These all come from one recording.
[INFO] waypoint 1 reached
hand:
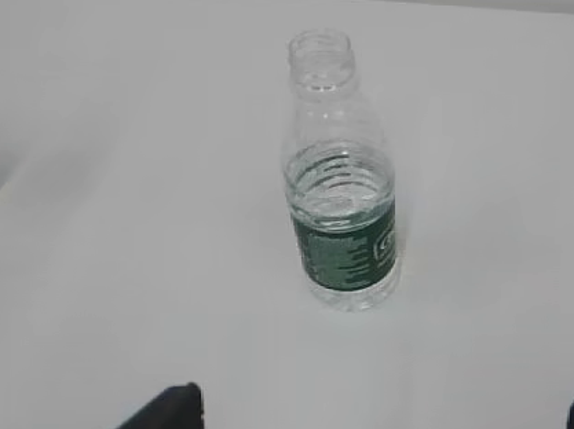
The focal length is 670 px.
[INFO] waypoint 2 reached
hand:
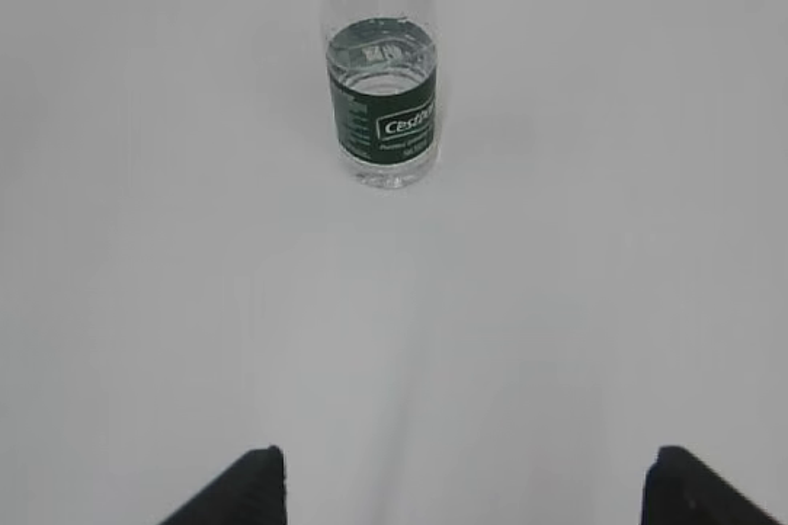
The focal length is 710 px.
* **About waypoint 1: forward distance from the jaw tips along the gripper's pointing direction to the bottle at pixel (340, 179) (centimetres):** 23
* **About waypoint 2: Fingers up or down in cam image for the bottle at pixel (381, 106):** up
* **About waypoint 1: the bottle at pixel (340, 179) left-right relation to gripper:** left
